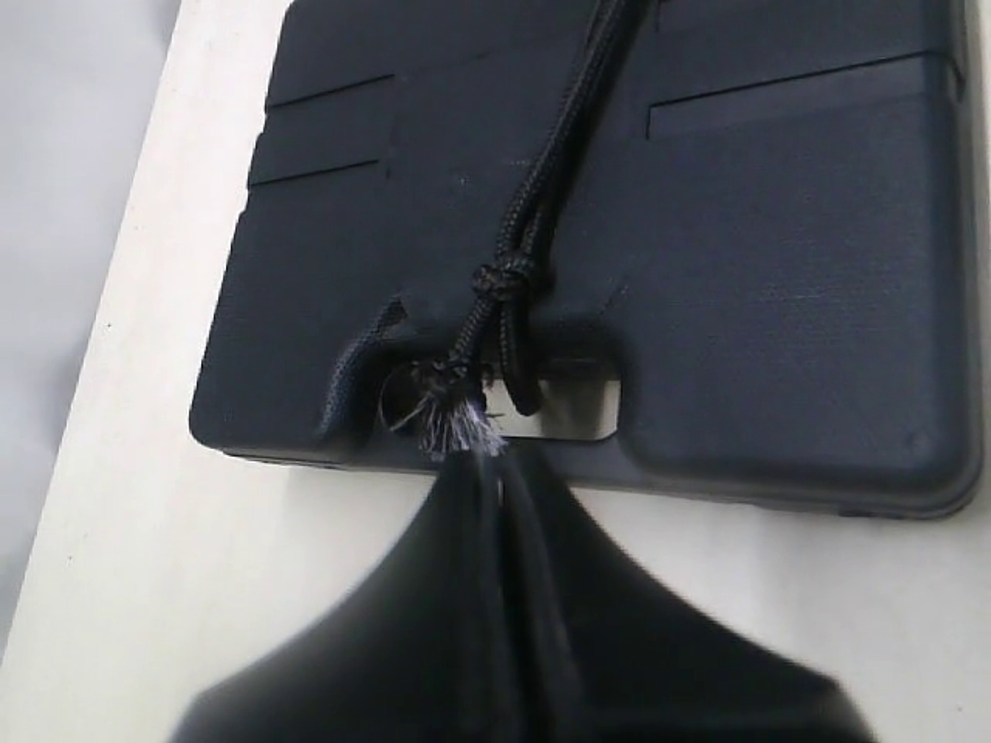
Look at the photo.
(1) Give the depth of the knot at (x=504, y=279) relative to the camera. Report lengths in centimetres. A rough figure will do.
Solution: I'd say 22 centimetres.
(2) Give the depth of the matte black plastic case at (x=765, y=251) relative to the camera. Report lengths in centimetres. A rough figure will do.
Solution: I'd say 20 centimetres.
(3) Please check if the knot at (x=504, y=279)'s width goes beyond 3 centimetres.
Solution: No
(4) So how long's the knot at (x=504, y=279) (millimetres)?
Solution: It's 20 millimetres long.
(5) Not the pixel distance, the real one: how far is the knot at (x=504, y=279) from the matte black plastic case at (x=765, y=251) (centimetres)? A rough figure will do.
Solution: I get 7 centimetres.
